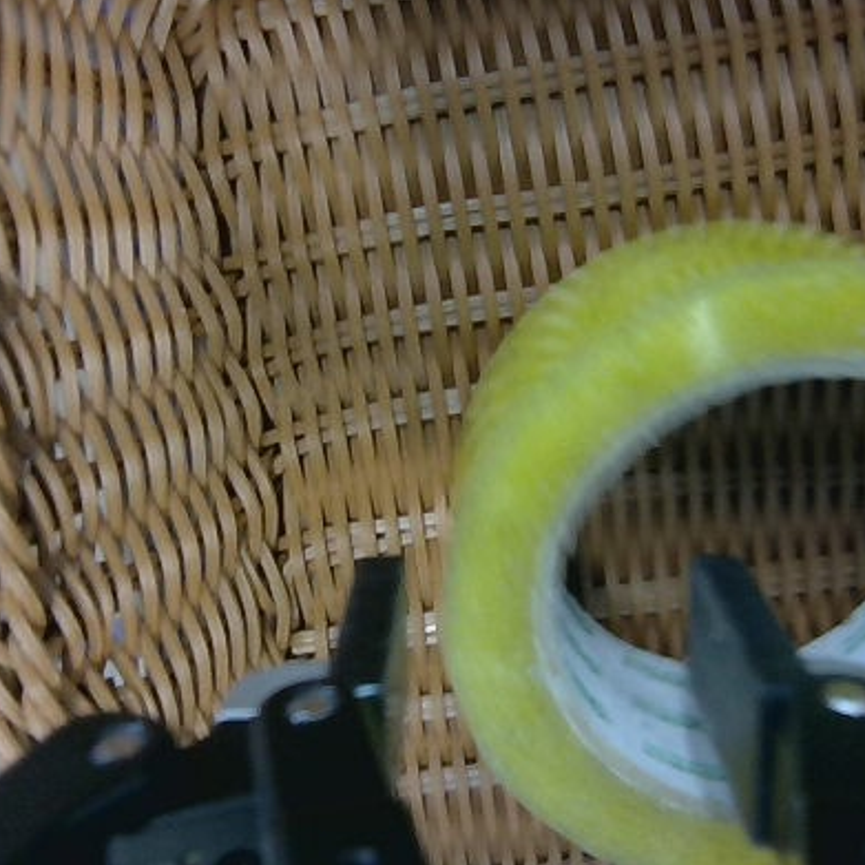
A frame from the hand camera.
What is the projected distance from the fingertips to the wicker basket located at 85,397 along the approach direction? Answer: 2.0 centimeters
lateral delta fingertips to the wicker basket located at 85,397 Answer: left: 7.8 centimeters
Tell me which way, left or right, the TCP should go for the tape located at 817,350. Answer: right
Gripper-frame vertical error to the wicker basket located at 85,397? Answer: up: 3.0 centimeters
